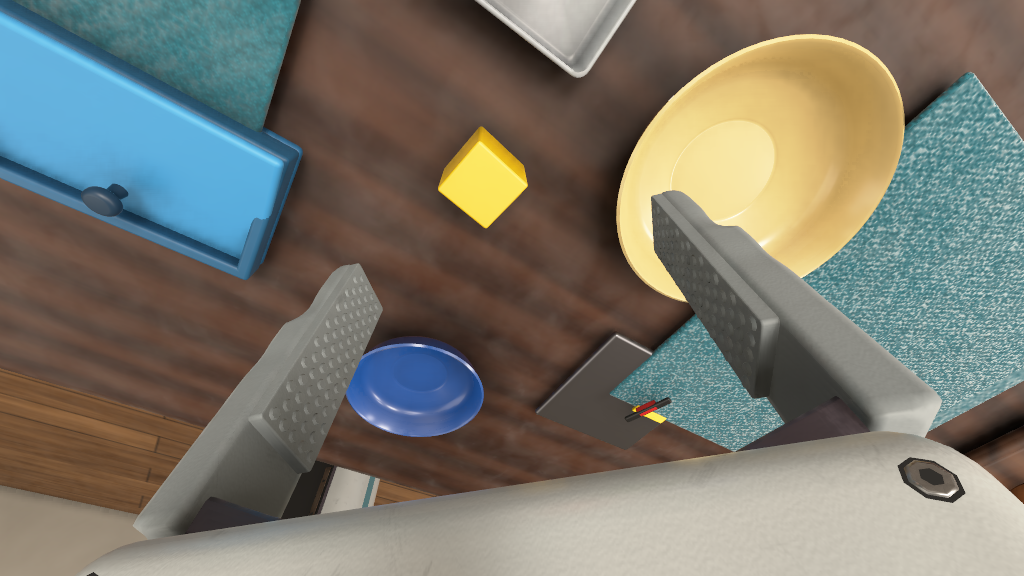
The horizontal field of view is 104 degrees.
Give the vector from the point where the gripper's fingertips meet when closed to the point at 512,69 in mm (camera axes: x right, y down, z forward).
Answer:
(3, -132, 116)

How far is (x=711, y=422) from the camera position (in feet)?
1.49

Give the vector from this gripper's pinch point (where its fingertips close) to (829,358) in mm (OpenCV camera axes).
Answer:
(53, 23, -82)

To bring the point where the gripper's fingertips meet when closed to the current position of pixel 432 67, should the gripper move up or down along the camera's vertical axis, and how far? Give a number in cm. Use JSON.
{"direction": "up", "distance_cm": 13.2}

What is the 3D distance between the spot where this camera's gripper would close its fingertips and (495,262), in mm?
198

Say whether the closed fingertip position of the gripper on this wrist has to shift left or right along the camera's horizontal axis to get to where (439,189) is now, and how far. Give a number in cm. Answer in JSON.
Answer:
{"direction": "left", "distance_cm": 4.5}

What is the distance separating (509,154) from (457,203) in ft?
0.18

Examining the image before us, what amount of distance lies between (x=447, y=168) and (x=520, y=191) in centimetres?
5.7

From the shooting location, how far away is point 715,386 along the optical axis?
0.42 meters

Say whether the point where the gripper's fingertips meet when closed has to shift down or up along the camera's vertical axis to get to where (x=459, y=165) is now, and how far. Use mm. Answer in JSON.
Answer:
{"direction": "up", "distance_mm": 66}

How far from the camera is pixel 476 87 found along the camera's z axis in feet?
0.88

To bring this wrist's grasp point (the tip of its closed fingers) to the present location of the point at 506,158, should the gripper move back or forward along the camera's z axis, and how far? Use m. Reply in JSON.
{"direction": "forward", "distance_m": 0.121}

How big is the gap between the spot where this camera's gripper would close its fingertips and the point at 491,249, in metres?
0.19

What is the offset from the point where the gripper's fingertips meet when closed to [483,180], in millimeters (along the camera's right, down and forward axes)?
(-16, -58, 113)

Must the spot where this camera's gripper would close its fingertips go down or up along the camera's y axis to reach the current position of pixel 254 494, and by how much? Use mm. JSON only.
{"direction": "down", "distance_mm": 56}

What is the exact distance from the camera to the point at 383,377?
0.40 metres

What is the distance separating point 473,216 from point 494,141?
5.4 cm

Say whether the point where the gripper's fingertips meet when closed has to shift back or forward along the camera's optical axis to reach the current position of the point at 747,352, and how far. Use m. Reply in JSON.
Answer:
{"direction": "back", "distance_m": 0.063}

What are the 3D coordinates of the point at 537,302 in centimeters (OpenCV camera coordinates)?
(2.4, 1.3, 36.9)

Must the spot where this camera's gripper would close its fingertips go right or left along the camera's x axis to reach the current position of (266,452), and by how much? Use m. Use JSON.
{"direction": "left", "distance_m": 0.054}
